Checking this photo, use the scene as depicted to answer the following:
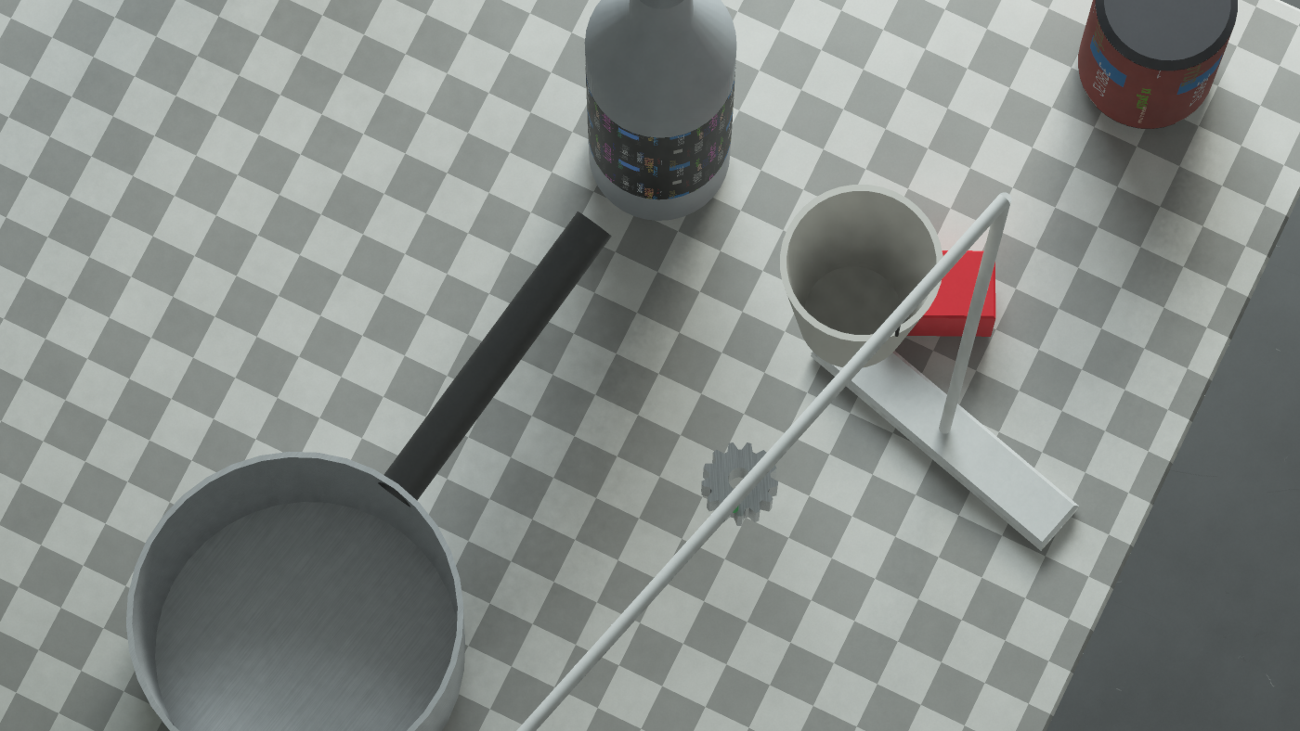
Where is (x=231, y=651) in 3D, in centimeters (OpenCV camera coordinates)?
(-21.8, 14.9, 248.2)

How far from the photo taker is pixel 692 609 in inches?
98.12

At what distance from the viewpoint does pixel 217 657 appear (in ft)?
8.141

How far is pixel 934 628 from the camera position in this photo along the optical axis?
98.03 inches

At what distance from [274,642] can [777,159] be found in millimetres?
375

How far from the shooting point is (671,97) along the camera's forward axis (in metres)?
2.355

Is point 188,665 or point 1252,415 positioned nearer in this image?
point 188,665

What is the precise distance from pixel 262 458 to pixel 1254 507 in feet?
3.272

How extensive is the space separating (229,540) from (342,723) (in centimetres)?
11.5

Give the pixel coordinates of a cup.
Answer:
(856, 268)

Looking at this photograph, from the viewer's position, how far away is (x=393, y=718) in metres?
2.474

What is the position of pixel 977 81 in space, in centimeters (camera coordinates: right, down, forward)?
(17.7, -15.3, 256.5)

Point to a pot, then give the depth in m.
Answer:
[327,567], 2.494 m

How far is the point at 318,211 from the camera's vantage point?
254.6cm

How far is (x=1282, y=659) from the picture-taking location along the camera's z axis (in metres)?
3.180

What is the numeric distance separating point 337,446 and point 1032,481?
1.203 ft

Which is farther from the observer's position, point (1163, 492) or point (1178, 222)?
point (1163, 492)

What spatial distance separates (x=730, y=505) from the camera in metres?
2.055

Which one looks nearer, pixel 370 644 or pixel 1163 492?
pixel 370 644
